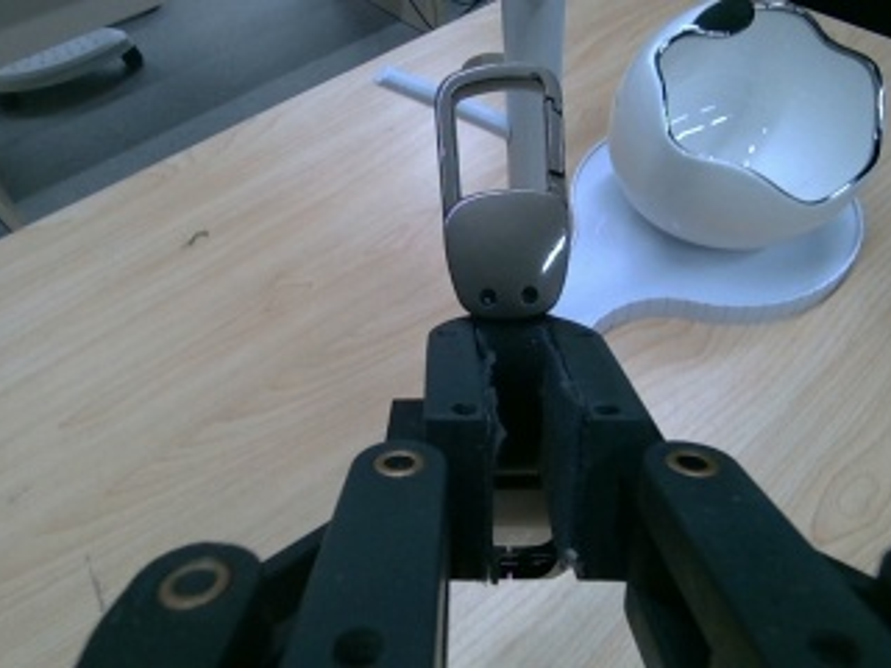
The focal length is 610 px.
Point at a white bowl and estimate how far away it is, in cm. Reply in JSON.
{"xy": [744, 134], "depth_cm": 36.1}
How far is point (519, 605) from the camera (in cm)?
25.3
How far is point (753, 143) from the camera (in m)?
0.361
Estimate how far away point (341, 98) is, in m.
0.488
